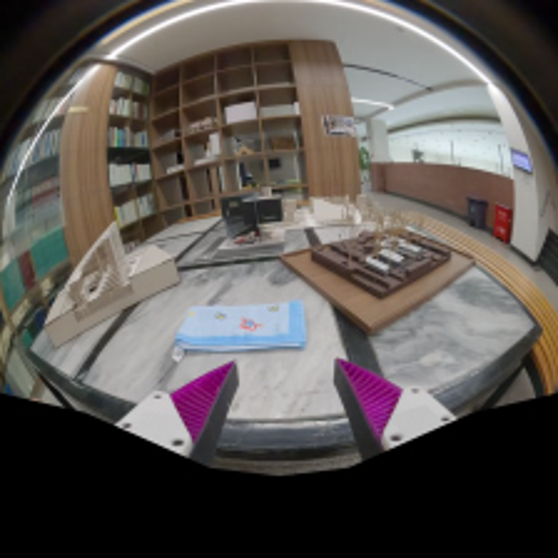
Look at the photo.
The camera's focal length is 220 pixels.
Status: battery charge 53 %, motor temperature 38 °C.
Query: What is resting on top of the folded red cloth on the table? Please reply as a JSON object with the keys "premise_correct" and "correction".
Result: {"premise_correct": false, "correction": "The folded cloth on the table is light blue rather than red, and no object is resting on it."}
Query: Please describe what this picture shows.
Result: The picture shows a wide-angle view of a marble-patterned table holding a folded cloth and architectural-style models, with tall bookshelves behind it and a two-fingered gripper in the foreground.
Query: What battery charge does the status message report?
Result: 53 %
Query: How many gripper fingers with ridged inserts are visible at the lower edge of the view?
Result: Two such gripper fingers are visible.
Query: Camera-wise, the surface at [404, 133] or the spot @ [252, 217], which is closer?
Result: the spot @ [252, 217]
